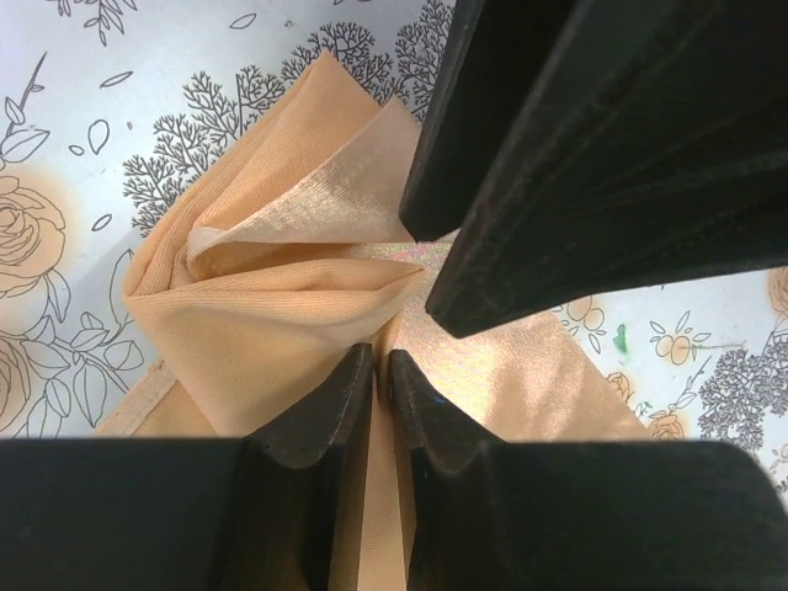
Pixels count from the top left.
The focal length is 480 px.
The cloth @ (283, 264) lies roughly 45 millimetres from the fingertips.
